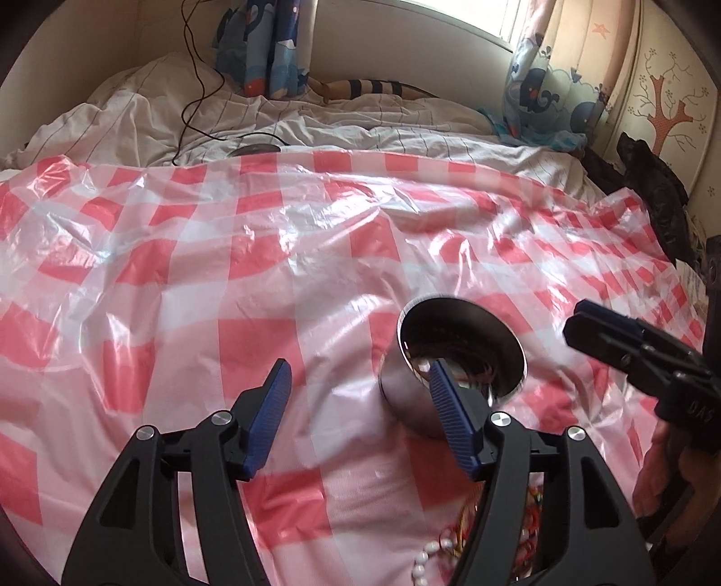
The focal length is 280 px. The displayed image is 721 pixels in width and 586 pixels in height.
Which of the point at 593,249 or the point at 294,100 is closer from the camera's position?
the point at 593,249

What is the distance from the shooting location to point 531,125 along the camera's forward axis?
917mm

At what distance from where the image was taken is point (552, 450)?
60mm

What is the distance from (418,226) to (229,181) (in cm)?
27.0

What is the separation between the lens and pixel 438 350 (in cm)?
21.1

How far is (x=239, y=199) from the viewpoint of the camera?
317 millimetres

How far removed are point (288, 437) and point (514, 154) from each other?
2.558 ft

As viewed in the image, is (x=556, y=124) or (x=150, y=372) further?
(x=556, y=124)

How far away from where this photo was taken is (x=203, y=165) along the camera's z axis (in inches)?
14.18

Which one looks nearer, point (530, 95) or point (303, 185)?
point (303, 185)

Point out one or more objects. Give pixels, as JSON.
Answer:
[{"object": "white bead strand", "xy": [426, 552]}]

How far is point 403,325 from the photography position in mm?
184

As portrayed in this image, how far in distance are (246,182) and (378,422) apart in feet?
1.119

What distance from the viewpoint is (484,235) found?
0.362m

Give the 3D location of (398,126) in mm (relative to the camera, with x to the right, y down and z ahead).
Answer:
(101, -419, 600)

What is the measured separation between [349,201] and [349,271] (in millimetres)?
123

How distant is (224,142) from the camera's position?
1.390ft

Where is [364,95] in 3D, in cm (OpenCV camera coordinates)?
(1.9, -57.4, 65.5)
